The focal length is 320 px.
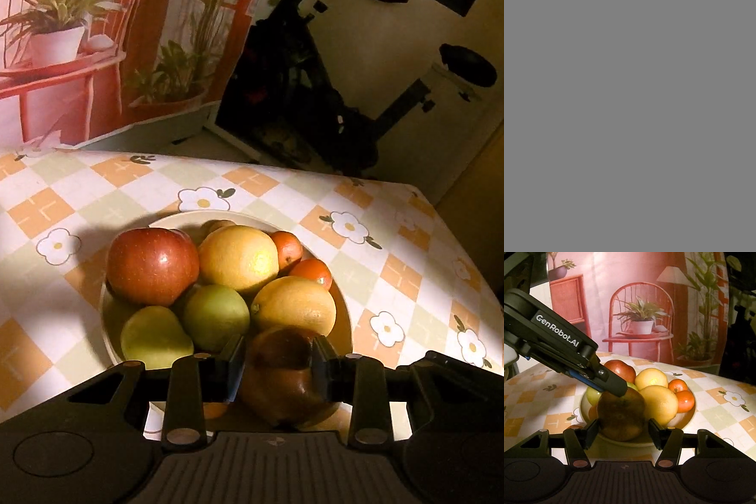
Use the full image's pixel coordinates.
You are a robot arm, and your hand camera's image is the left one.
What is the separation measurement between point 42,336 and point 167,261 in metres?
0.12

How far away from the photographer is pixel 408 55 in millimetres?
1007

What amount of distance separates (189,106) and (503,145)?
1.02 meters

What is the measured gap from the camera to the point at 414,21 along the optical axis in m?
0.91

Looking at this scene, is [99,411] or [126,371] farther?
[126,371]

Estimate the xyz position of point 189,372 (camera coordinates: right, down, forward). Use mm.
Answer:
(-20, 37, 92)

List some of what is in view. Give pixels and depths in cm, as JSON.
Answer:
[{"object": "exercise bike", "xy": [352, 136], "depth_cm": 106.2}, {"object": "bowl", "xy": [346, 320], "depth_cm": 25.7}, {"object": "dark brown-red fruit", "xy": [280, 384], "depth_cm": 14.5}, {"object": "green pear", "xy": [154, 338], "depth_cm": 17.9}, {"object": "table", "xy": [412, 252], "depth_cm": 40.0}, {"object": "red apple", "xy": [152, 265], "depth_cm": 19.7}]

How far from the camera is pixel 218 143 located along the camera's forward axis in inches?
51.97

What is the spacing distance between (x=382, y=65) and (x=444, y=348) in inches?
48.84

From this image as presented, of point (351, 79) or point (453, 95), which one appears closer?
point (453, 95)

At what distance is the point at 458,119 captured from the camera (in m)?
0.85

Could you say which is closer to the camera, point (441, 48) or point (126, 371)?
point (126, 371)

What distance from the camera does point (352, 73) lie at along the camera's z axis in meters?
1.19

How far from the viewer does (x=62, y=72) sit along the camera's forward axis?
1.882 feet

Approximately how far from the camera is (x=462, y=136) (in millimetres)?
871

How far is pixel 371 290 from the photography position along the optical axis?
0.33 metres

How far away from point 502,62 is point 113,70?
1355 millimetres

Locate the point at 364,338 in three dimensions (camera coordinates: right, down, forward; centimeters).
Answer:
(10.6, 8.2, 28.2)
